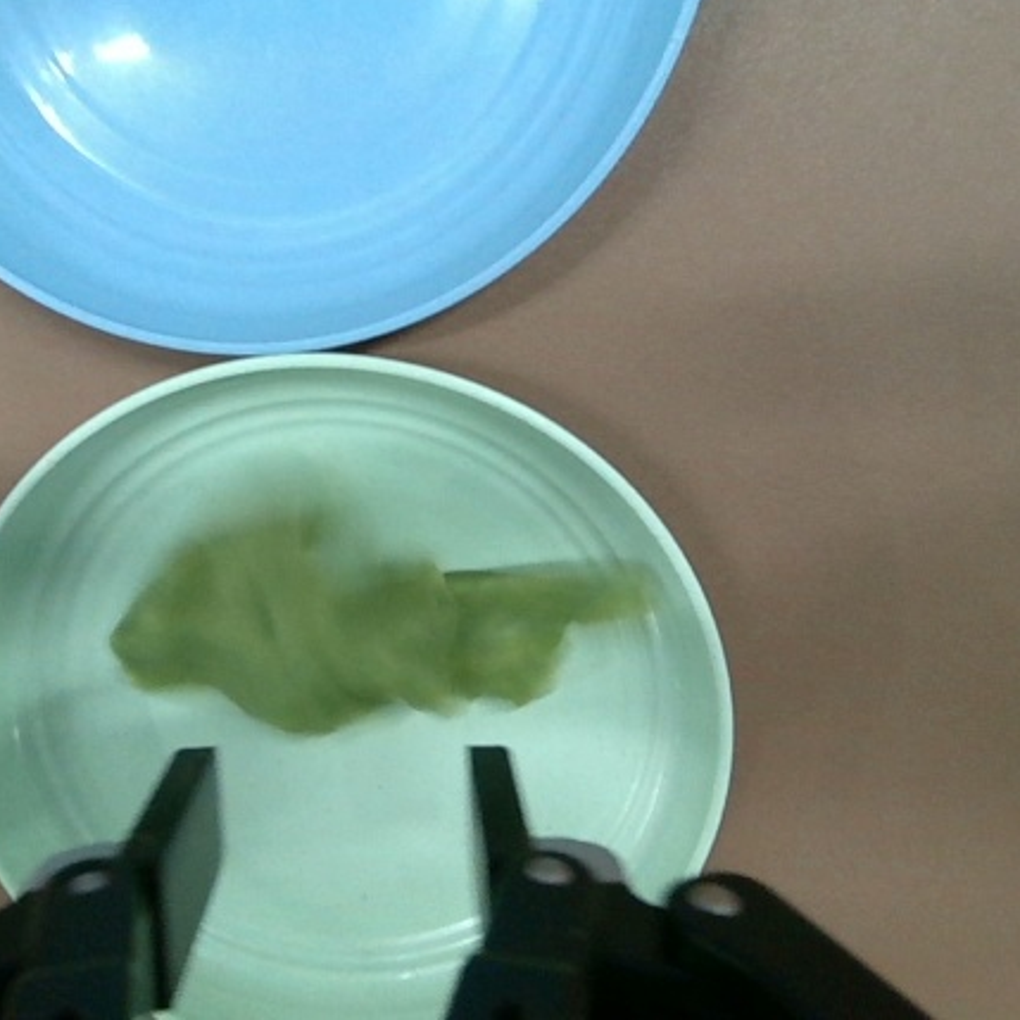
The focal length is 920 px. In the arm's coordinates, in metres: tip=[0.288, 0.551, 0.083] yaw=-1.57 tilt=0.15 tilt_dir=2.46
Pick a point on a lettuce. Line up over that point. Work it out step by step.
Lettuce: pixel (350, 631)
Where the gripper would land: (382, 631)
Error right in the picture ≈ -0.008 m
Error up in the picture ≈ 0.000 m
Picture right, in the arm's axes = (cos(yaw), sin(yaw)) = (cos(-1.57), sin(-1.57)) = (0.001, -1.000)
Picture up, in the arm's axes = (-sin(yaw), cos(yaw)) = (1.000, 0.001)
Move = error right × picture right + error up × picture up = -0.008 × (0.001, -1.000) + 0.000 × (1.000, 0.001) = (0.000, 0.008) m
New position = tip + move = (0.288, 0.551) + (0.000, 0.008) = (0.288, 0.559) m
Length of the move = √(0.000² + 0.008²) = 0.008 m
Lined up before the move (within 0.02 m)? 0.008 < 0.02, so yes
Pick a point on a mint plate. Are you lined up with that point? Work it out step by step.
Mint plate: pixel (636, 757)
Where the gripper would land: (382, 631)
Error right in the picture ≈ 0.064 m
Error up in the picture ≈ -0.034 m
Picture right, in the arm's axes = (cos(yaw), sin(yaw)) = (cos(-1.57), sin(-1.57)) = (0.001, -1.000)
Picture up, in the arm's axes = (-sin(yaw), cos(yaw)) = (1.000, 0.001)
Move = error right × picture right + error up × picture up = 0.064 × (0.001, -1.000) + (-0.034) × (1.000, 0.001) = (-0.034, -0.064) m
New position = tip + move = (0.288, 0.551) + (-0.034, -0.064) = (0.254, 0.487) m
Length of the move = √((-0.034)² + (-0.064)²) = 0.072 m
Lined up (within 0.02 m)? 0.072 ≥ 0.02, so no
